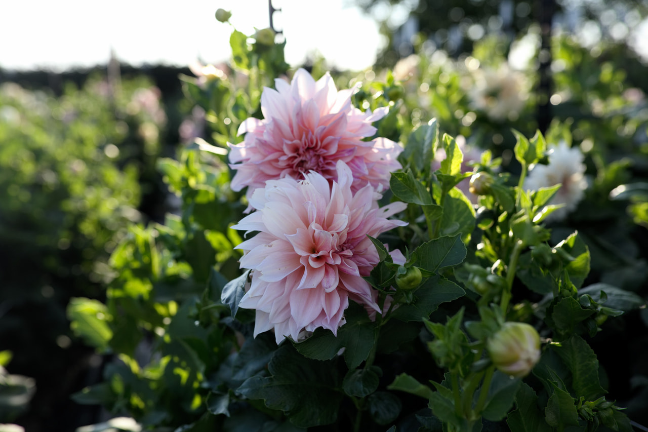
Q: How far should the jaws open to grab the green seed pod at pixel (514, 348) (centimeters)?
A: 3.7
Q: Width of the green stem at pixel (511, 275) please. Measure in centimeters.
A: 0.7
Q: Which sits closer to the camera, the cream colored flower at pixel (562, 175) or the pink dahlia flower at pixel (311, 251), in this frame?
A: pink dahlia flower
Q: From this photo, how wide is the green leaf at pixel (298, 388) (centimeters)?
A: 5.8
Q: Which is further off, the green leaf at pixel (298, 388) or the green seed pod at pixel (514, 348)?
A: green leaf
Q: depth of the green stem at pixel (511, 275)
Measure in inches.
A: 18.9
